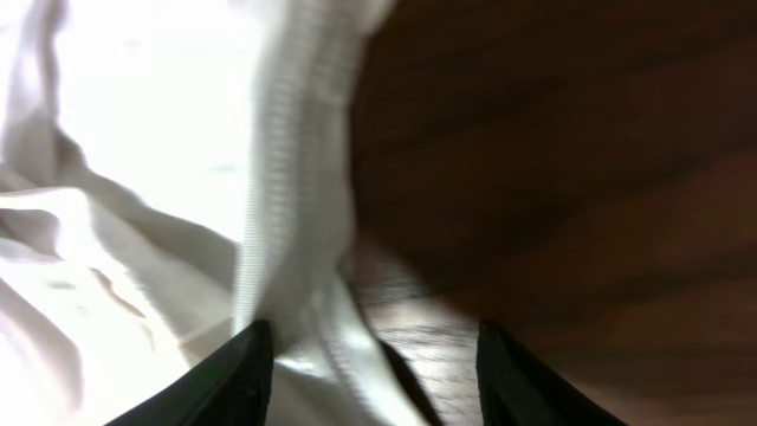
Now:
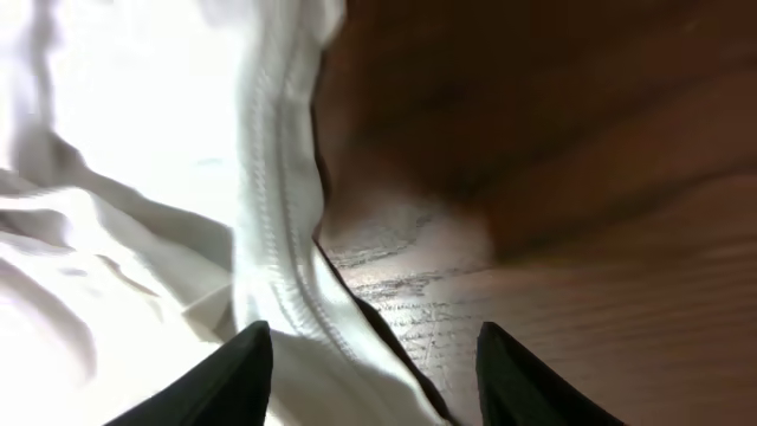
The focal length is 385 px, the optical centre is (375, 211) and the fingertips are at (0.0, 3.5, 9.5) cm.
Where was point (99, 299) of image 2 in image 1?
[87, 319]
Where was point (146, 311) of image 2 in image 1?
[138, 337]
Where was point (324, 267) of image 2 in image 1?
[346, 302]
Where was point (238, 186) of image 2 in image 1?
[247, 199]
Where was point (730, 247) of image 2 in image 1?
out of view
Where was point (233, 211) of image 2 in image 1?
[240, 229]
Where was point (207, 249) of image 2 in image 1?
[212, 268]
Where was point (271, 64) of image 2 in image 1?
[297, 53]
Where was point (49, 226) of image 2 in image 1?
[41, 231]
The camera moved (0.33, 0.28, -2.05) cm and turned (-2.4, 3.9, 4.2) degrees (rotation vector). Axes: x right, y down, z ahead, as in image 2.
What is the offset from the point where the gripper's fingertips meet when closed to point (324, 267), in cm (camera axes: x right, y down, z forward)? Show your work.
Same point in image 1: (346, 302)
Lens distortion: small
Without the rotation = (346, 302) rotated by (2.4, -3.9, -4.2) degrees = (326, 289)
Disparity in y = 289 − 267 = 22 px
Pixels from centre = 289 − 211 = 78 px
Depth = (focal length × move down − pixels from centre × move ahead) ÷ disparity = (385 × 0.28 − 78 × (-2.05)) ÷ 22 = (107.8 − (-159.9)) ÷ 22 = 267.7 ÷ 22 = 12.2 cm
Right of the camera = (x − centre x) × depth ÷ focal length = (324 − 375) × 12.2 ÷ 385 = -1.6 cm
Down from the camera = (y − centre y) × depth ÷ focal length = (267 − 211) × 12.2 ÷ 385 = 1.8 cm
Offset = (right, down, depth) − fingertips = (-1.6, 1.8, 12.2) − (0.0, 3.5, 9.5) = (-1.6, -1.7, 2.7) cm
Is that point where the fingertips would close? no
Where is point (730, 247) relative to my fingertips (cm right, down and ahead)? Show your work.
Same point in image 1: out of view, so can't triangulate
Depth ≈ 10.2 cm
Right of the camera = (x − centre x) × depth ÷ focal length = (730 − 375) × 10.2 ÷ 385 = 9.4 cm
Down from the camera = (y − centre y) × depth ÷ focal length = (247 − 211) × 10.2 ÷ 385 = 1.0 cm
Offset = (right, down, depth) − fingertips = (9.4, 1.0, 10.2) − (0.0, 3.5, 9.5) = (9.4, -2.5, 0.7) cm
Is that point where the fingertips would close? no
